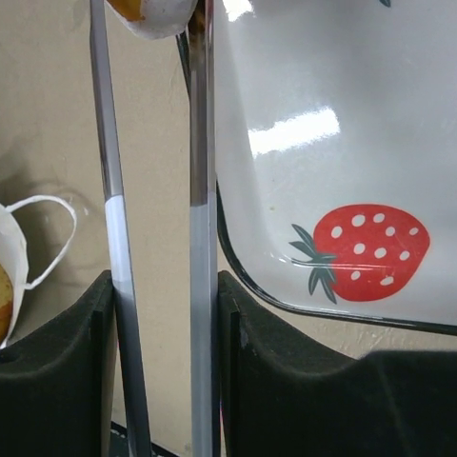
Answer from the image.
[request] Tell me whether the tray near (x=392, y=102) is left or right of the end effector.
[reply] Right
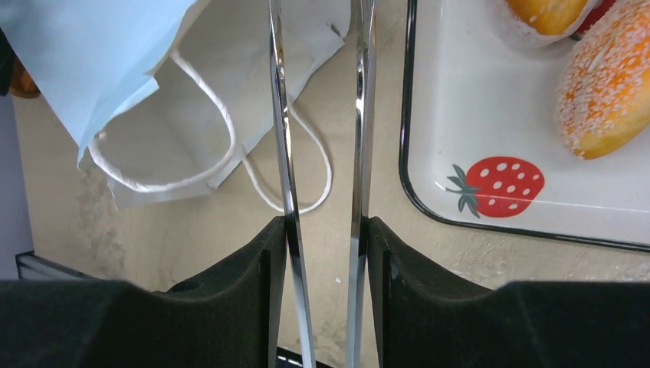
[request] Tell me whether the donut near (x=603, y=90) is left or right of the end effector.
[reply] Right
